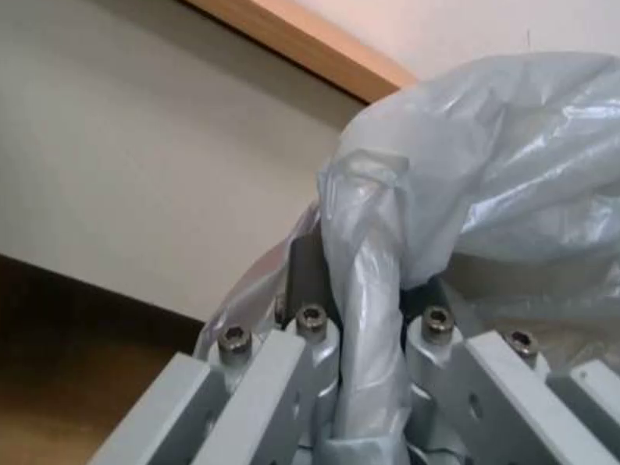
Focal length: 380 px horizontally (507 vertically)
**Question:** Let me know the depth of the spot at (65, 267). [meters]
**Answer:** About 0.196 meters from the camera.

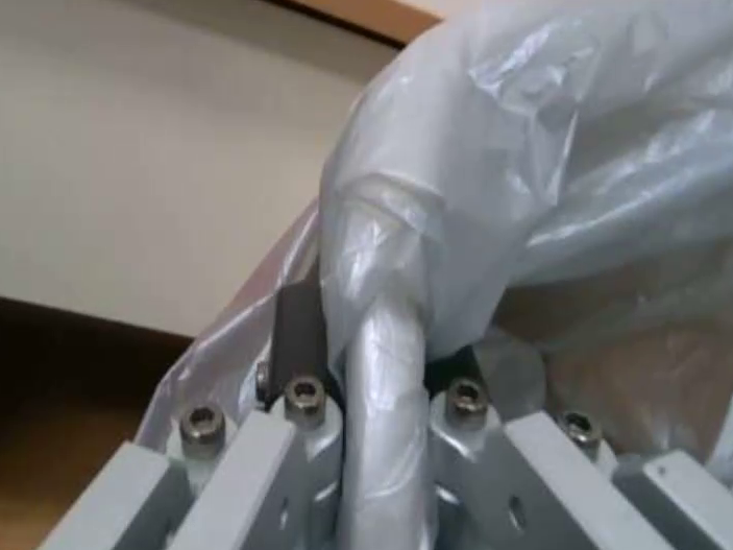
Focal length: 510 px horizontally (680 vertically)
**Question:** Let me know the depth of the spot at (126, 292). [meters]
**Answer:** About 0.223 meters from the camera.

